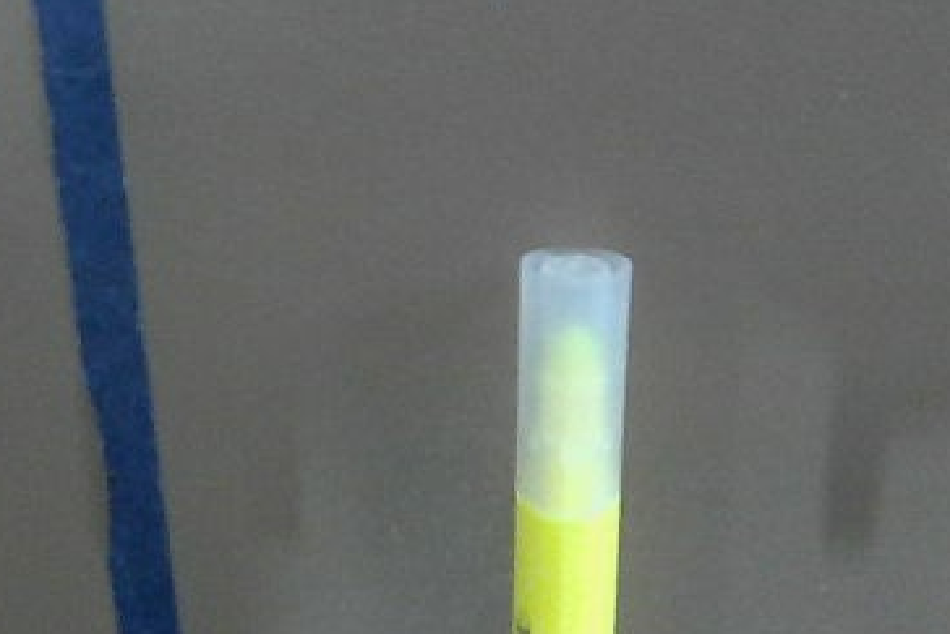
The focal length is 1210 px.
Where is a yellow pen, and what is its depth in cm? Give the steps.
Location: (575, 293)
Endpoints: (514, 525), (616, 528)
Span in the image = √((616 − 514)² + (528 − 525)²) = 102 px
Actual span ≈ 1.5 cm
Depth = focal length × actual span ÷ span in the image = 1210 × 1.5 ÷ 102 = 17.8 cm
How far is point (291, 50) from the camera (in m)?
0.169
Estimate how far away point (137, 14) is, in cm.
16.8
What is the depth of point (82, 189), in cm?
17.4
